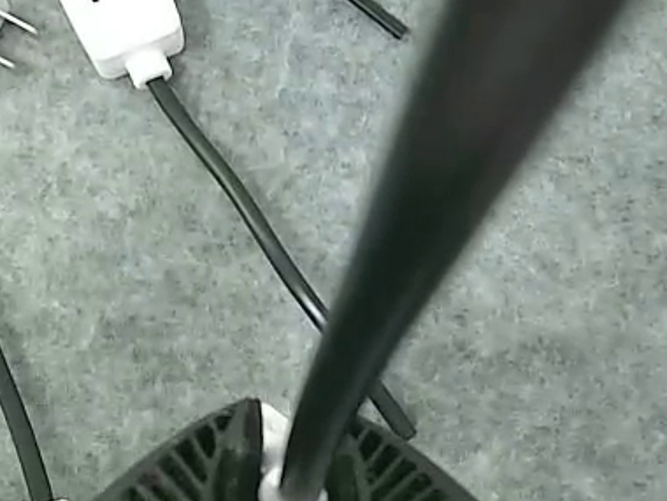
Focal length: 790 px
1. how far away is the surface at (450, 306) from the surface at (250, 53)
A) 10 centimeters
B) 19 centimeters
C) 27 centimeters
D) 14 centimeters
A)
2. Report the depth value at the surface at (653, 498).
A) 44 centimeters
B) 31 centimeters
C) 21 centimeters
C)
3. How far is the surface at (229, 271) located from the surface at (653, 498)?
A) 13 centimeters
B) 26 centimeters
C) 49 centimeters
A)
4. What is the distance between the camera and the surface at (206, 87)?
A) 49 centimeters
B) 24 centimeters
B)
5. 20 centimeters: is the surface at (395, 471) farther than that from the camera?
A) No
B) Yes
A)
